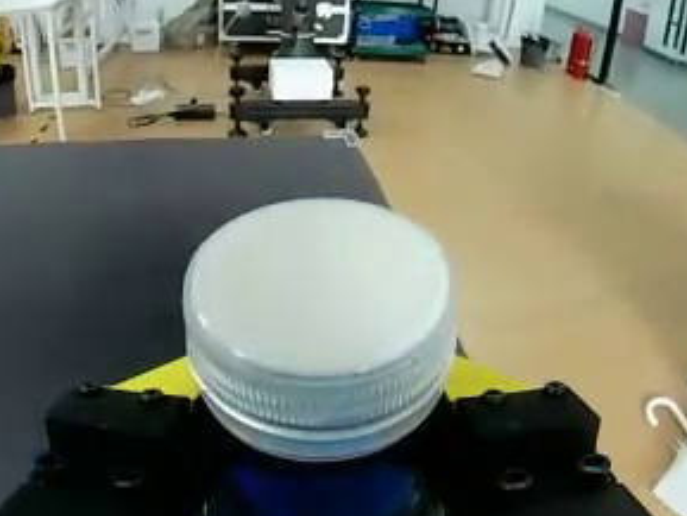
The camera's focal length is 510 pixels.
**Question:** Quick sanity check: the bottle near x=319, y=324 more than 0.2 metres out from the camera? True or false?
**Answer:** false

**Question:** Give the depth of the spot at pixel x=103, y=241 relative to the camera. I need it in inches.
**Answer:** 15.7 inches

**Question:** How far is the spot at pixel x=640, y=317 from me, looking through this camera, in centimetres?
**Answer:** 147.6 centimetres

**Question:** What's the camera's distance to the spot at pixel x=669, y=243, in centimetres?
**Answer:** 183.0 centimetres

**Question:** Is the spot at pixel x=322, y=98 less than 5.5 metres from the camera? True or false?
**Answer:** true

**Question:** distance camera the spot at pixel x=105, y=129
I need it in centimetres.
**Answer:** 228.3 centimetres

